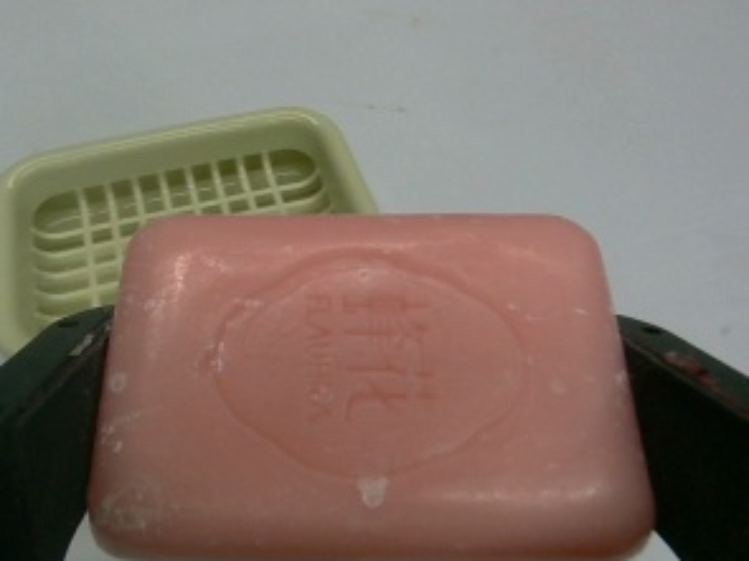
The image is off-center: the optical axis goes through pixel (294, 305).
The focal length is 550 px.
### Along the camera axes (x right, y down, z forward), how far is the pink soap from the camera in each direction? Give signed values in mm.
(10, 13, 75)

